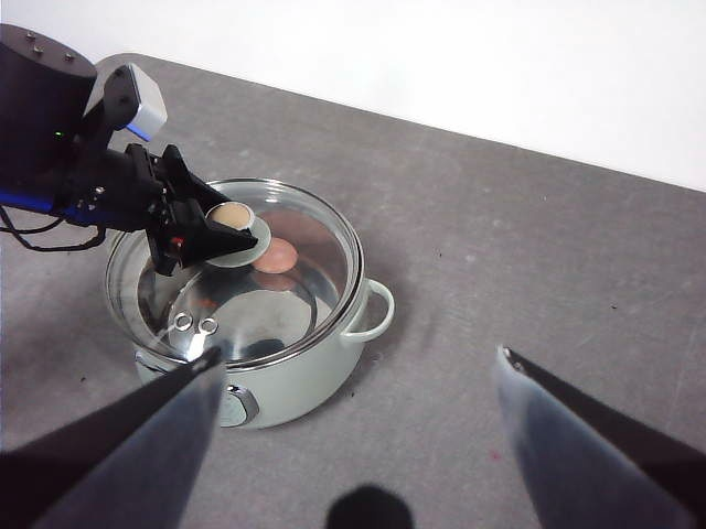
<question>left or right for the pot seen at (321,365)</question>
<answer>Left.</answer>
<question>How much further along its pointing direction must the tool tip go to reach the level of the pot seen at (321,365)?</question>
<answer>That'd be 275 mm.</answer>
